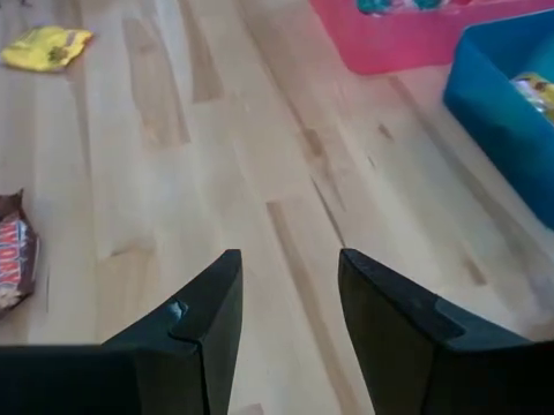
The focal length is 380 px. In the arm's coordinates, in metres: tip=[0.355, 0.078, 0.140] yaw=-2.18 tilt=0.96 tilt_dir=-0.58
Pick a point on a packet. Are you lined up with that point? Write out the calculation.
Packet: pixel (45, 46)
Where the gripper would land if lowered straight down: (293, 371)
Gap right in the image ≈ -0.249 m
Gap up in the image ≈ 0.318 m
Image right, in the arm's axes = (cos(yaw), sin(yaw)) = (cos(-2.18), sin(-2.18)) = (-0.572, -0.820)
Image up, in the arm's axes = (-sin(yaw), cos(yaw)) = (0.820, -0.572)
Move = gap right * image right + gap up * image up = -0.249 * (-0.572, -0.820) + 0.318 * (0.820, -0.572) = (0.403, 0.022) m
New position = tip + move = (0.355, 0.078) + (0.403, 0.022) = (0.758, 0.100) m
Length of the move = sqrt(0.403^2 + 0.022^2) = 0.404 m
Lined up (within 0.02 m)? 0.404 >= 0.02, so no
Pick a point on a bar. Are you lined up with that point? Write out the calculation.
Bar: pixel (7, 254)
Where the gripper would land if lowered straight down: (293, 371)
Gap right in the image ≈ -0.188 m
Gap up in the image ≈ 0.068 m
Image right, in the arm's axes = (cos(yaw), sin(yaw)) = (cos(-2.18), sin(-2.18)) = (-0.572, -0.820)
Image up, in the arm's axes = (-sin(yaw), cos(yaw)) = (0.820, -0.572)
Move = gap right * image right + gap up * image up = -0.188 * (-0.572, -0.820) + 0.068 * (0.820, -0.572) = (0.163, 0.115) m
New position = tip + move = (0.355, 0.078) + (0.163, 0.115) = (0.518, 0.193) m
Length of the move = sqrt(0.163^2 + 0.115^2) = 0.199 m
Lined up (within 0.02 m)? 0.199 >= 0.02, so no
